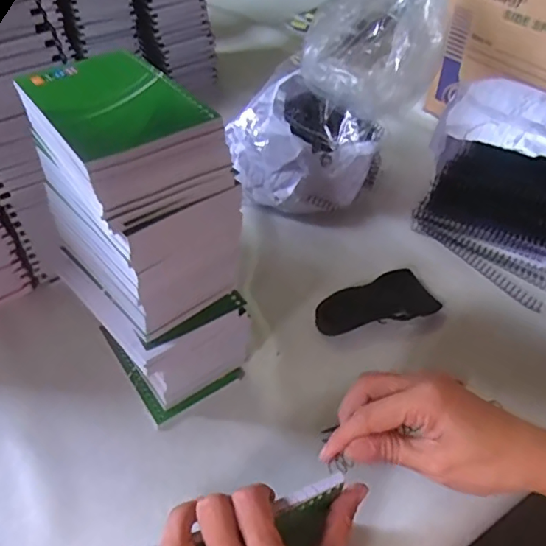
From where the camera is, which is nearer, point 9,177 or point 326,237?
point 9,177

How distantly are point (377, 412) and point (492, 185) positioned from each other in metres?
0.35

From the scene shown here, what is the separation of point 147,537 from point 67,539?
0.188 feet

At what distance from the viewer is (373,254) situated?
564mm

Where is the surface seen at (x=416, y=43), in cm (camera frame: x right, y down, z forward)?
(16.3, -25.9, 59.0)

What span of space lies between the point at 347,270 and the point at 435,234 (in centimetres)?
11.6

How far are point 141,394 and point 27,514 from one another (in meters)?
0.12

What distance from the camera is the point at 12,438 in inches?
16.80

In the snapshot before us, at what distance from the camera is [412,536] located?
0.37 meters

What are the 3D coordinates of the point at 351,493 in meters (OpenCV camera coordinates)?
(0.050, 0.139, 0.335)

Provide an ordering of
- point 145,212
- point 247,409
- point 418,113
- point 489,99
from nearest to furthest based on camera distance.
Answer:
point 145,212 < point 247,409 < point 489,99 < point 418,113

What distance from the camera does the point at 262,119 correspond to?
1.954 feet

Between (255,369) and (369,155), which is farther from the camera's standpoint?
(369,155)

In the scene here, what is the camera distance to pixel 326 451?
0.33 metres

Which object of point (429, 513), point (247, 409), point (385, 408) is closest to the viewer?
point (385, 408)

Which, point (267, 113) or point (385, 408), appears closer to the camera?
point (385, 408)

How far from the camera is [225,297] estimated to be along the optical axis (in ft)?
1.23

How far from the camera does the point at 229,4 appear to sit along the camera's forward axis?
1302 millimetres

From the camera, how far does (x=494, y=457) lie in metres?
0.30

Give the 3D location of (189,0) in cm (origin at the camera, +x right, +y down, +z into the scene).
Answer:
(-12.3, -40.3, 76.2)

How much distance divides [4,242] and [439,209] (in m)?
0.47

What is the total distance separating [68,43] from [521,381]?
0.70 m

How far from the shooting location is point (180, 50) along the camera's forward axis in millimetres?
797
